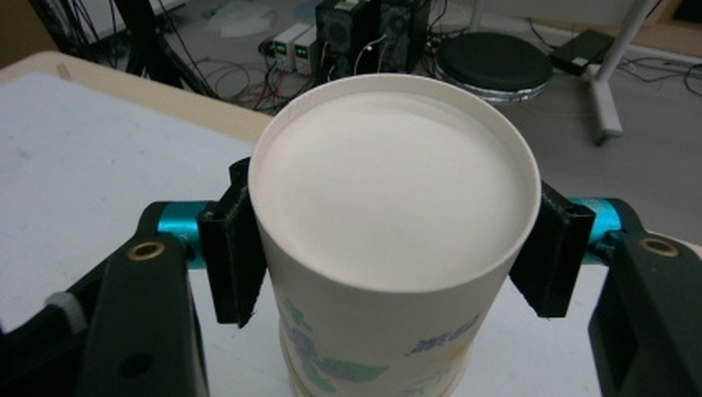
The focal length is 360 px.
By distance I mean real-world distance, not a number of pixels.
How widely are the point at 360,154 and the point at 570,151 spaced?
1.587 m

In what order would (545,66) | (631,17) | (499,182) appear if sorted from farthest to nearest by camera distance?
1. (631,17)
2. (545,66)
3. (499,182)

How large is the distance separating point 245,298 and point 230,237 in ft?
0.061

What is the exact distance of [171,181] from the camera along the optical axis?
382 millimetres

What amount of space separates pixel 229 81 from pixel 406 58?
846 millimetres

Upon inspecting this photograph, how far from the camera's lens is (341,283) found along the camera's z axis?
0.212 ft

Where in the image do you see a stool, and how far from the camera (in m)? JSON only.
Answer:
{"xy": [495, 62], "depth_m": 0.963}

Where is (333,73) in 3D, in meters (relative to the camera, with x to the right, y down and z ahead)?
(-0.077, -0.552, 1.595)

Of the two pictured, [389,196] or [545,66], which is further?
[545,66]

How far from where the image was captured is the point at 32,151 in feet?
1.360

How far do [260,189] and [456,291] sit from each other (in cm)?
4.7

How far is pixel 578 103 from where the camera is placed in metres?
1.621

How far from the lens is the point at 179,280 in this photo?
0.063 metres

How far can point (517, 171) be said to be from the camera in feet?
0.285

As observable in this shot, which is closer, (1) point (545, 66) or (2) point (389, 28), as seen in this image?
(1) point (545, 66)

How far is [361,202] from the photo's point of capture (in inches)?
3.20

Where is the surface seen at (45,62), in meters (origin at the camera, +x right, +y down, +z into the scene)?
(-0.503, -0.224, 0.588)

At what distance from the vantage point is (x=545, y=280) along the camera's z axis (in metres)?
0.086
